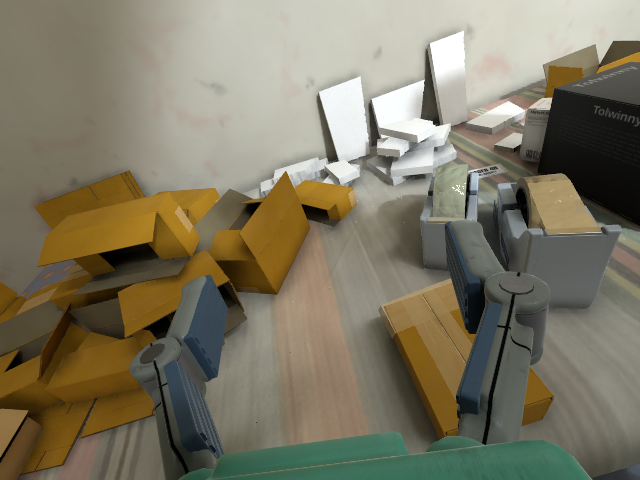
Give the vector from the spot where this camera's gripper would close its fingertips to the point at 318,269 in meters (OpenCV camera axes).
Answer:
(-0.007, 0.045, 0.453)

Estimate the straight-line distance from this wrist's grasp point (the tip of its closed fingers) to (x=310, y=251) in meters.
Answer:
0.505

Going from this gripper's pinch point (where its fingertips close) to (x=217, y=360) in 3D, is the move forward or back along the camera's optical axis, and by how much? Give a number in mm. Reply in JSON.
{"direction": "back", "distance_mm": 19}

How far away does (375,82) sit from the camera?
852mm

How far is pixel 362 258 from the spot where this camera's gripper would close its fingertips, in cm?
44.8

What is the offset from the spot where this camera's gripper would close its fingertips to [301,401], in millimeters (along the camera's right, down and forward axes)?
(-29, 208, 264)

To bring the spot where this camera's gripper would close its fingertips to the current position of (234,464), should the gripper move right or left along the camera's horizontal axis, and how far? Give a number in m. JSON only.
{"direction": "left", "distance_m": 0.017}

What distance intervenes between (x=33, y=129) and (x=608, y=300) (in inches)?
51.29

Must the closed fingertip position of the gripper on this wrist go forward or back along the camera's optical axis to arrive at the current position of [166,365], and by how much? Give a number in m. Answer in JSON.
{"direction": "back", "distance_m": 0.041}

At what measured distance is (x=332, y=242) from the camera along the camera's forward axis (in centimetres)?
63.1

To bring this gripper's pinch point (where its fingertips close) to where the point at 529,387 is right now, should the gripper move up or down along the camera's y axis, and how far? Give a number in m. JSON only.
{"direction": "down", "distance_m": 0.129}

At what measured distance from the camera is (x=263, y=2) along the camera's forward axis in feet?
2.305

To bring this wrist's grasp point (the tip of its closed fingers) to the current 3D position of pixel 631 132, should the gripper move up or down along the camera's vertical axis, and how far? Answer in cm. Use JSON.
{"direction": "up", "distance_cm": 17.2}

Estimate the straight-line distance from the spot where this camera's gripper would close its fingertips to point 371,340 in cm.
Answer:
33.9

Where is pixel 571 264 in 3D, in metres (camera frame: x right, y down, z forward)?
(0.310, 0.030, 0.346)

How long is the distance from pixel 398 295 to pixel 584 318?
23.8 cm

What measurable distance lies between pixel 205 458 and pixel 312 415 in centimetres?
35.8

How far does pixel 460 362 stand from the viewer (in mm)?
311

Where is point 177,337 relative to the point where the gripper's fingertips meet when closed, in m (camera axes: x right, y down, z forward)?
(-0.051, 0.017, -0.031)

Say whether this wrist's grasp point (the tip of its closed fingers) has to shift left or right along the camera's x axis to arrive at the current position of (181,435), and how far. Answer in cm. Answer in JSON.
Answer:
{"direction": "left", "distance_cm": 3.5}
